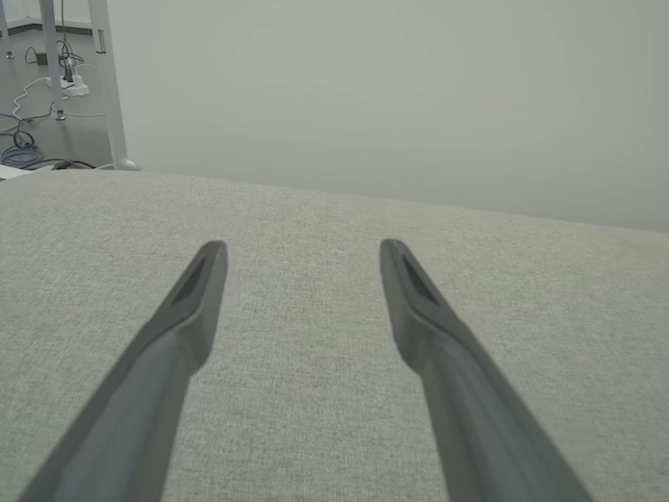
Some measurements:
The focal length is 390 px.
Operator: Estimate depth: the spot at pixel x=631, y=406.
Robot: It's 0.254 metres away.
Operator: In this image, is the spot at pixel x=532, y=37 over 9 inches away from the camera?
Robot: yes
